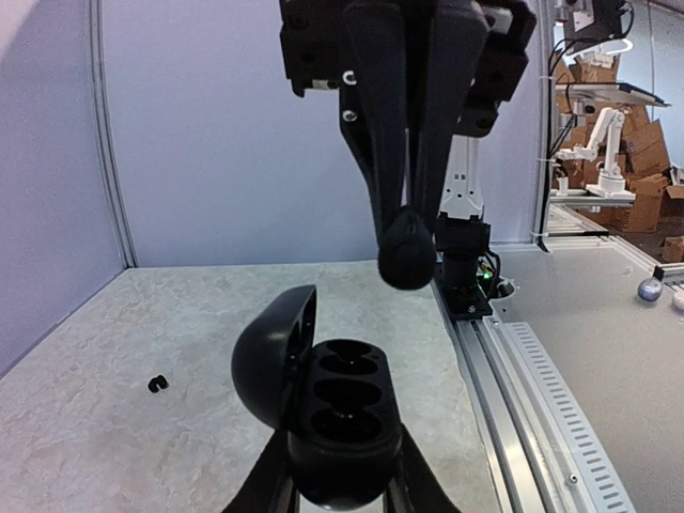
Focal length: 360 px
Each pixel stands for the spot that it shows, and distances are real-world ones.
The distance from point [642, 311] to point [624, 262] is 23.0cm.
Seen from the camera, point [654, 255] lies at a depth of 236.1cm.
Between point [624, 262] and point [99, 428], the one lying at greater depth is point [624, 262].
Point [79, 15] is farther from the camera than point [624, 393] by 26.2cm.
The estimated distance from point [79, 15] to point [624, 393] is 123.8cm.
